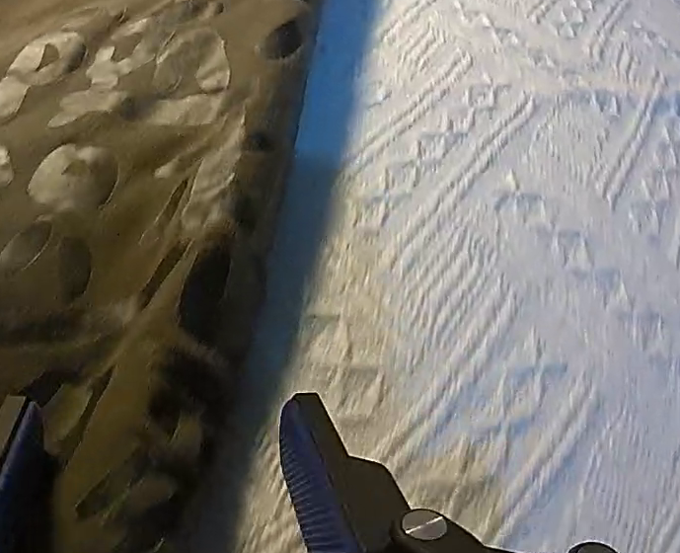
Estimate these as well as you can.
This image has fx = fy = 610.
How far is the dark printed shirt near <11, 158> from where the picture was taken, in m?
0.148
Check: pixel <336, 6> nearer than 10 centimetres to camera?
no
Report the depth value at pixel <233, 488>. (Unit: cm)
12.1
